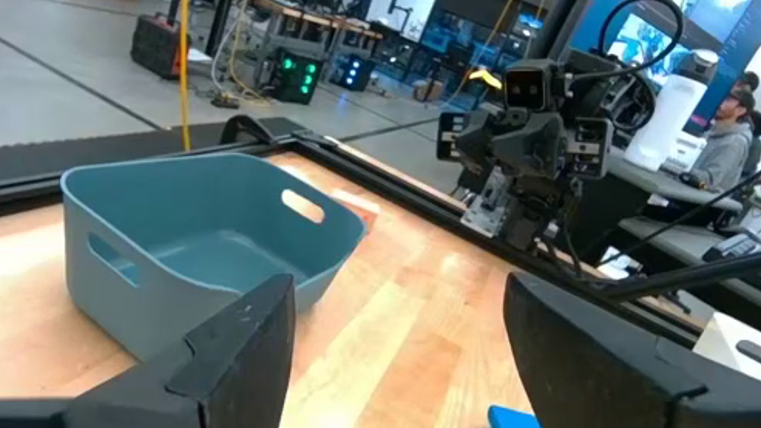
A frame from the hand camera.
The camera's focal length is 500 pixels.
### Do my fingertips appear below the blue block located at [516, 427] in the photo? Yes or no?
no

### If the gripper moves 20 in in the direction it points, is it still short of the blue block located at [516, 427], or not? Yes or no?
no

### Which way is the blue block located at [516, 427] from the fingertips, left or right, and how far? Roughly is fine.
right: 0.10 m

